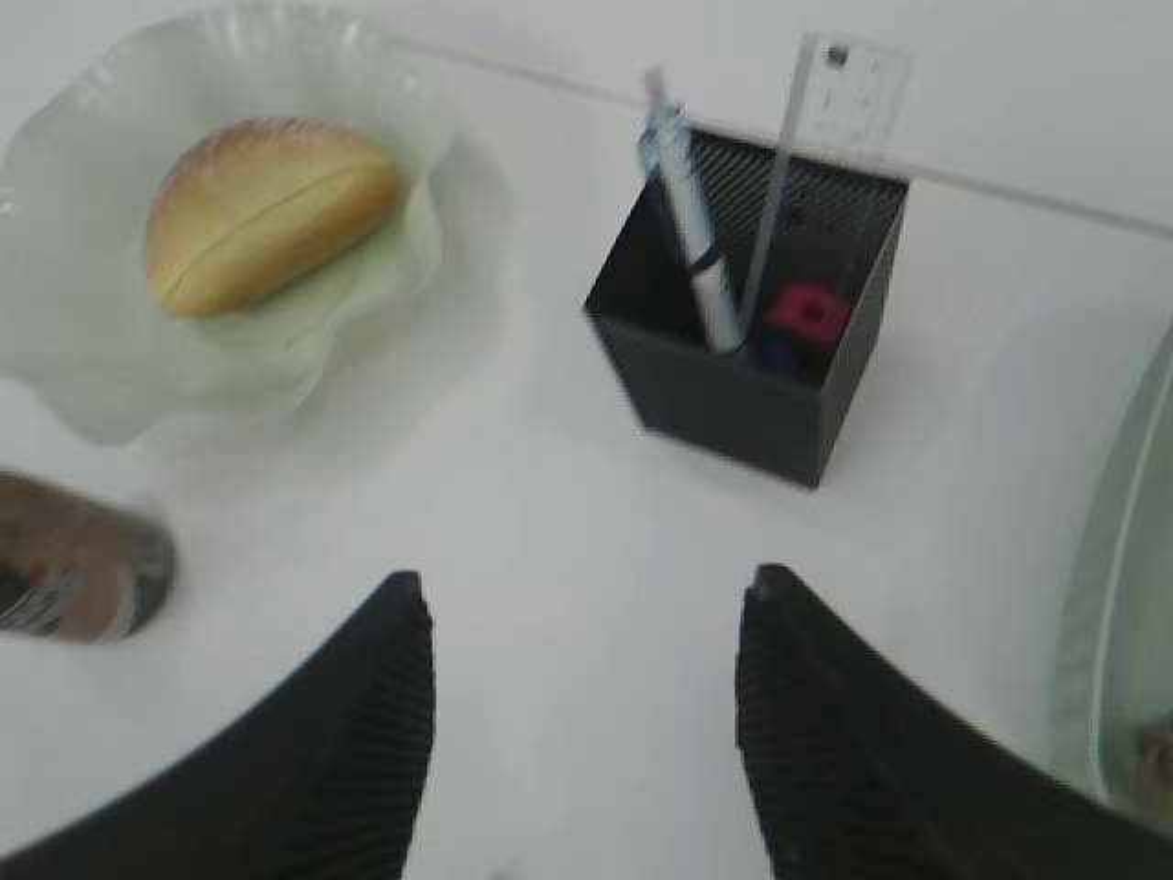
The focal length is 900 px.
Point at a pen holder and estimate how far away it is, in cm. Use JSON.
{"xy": [767, 404], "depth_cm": 26.2}
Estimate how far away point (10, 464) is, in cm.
41.6
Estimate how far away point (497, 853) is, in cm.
31.3
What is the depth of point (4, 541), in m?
0.299
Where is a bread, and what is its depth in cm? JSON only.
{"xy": [270, 197], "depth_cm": 36.5}
